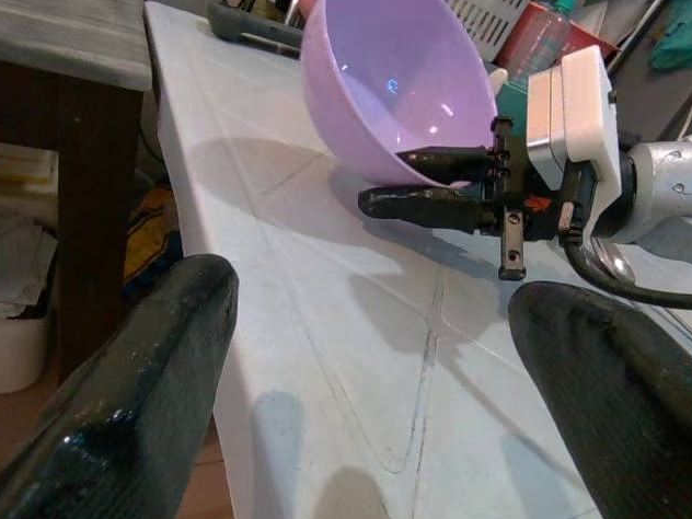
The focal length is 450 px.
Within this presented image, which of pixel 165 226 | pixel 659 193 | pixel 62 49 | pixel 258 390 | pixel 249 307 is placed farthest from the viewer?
pixel 165 226

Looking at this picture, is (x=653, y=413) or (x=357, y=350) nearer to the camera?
(x=653, y=413)

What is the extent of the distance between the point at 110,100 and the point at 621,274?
17.39 inches

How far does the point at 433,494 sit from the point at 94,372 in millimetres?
122

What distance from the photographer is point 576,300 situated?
0.083m

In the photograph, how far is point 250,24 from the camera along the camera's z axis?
572 millimetres

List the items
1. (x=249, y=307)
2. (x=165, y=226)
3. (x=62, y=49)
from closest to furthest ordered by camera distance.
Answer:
(x=249, y=307)
(x=62, y=49)
(x=165, y=226)

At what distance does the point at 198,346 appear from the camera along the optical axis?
0.248 ft

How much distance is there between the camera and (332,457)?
0.143 meters

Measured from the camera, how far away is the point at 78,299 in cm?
51.1

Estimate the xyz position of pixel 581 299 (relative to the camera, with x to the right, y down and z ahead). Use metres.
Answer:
(0.044, 0.007, 0.083)

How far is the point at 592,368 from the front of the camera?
0.240 ft

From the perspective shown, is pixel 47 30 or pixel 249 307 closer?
pixel 249 307

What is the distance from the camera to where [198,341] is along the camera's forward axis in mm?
75

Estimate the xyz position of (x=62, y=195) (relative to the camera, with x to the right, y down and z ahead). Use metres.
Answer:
(-0.267, -0.060, 0.419)

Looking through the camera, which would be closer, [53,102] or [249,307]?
[249,307]

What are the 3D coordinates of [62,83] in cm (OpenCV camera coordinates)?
(-21.7, -13.5, 34.0)

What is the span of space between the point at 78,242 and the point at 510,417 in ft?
1.472

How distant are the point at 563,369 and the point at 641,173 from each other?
0.622 feet

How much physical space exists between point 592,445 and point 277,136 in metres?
0.321

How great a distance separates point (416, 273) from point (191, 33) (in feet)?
1.535

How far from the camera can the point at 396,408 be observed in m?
0.169

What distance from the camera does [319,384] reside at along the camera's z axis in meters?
0.165
